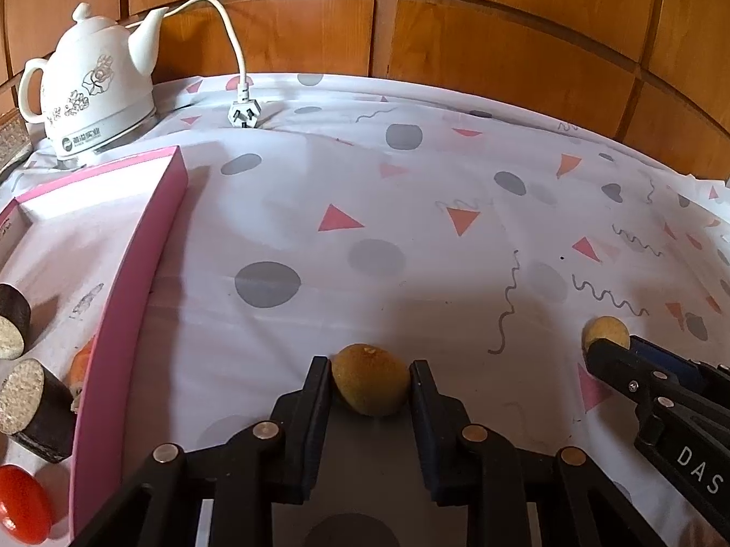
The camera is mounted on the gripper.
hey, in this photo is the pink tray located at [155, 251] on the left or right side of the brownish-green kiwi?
left
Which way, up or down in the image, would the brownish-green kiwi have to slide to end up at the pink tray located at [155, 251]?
up
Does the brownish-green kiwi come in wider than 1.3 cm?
yes
